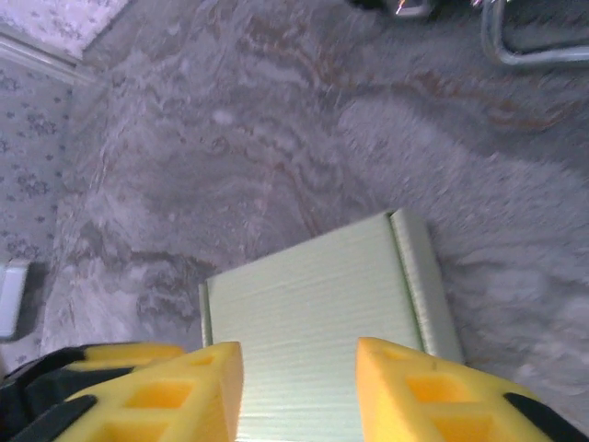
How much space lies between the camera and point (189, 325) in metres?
0.324

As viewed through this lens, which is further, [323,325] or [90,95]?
[90,95]

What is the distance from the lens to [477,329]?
0.576 feet

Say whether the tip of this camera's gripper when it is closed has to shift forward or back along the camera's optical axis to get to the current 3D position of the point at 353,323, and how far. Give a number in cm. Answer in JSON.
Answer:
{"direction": "forward", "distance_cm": 8.0}

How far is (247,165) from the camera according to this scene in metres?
0.305

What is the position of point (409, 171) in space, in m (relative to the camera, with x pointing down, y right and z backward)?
(-0.029, 0.066, -0.211)

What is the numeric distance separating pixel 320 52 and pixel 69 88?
2.092ft

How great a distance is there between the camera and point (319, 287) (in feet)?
0.620

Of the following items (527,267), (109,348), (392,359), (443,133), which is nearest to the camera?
(392,359)

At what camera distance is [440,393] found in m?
0.072

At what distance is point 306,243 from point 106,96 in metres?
0.493

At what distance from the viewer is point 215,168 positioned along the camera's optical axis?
0.332 meters

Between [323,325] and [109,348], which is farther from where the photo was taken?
[109,348]

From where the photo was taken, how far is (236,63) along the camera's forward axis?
13.29 inches

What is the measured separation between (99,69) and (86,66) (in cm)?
6.9

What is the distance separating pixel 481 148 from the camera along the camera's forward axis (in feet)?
0.612

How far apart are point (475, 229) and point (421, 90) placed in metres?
0.089

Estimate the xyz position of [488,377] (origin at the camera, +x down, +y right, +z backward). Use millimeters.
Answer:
(30, 37, -69)

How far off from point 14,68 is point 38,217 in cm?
26.8

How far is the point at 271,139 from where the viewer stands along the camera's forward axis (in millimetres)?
290

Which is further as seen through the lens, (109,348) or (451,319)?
(109,348)

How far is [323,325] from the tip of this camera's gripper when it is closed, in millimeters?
94

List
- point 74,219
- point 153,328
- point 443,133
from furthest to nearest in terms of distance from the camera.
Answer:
1. point 74,219
2. point 153,328
3. point 443,133

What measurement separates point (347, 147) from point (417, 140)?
48mm

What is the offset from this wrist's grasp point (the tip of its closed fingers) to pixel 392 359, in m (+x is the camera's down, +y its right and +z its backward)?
(-0.005, 0.020, 0.016)

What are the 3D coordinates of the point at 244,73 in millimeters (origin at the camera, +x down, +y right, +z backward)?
(-135, -47, -327)

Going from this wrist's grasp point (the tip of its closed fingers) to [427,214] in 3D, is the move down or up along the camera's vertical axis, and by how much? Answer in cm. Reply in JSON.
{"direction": "up", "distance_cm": 3.9}
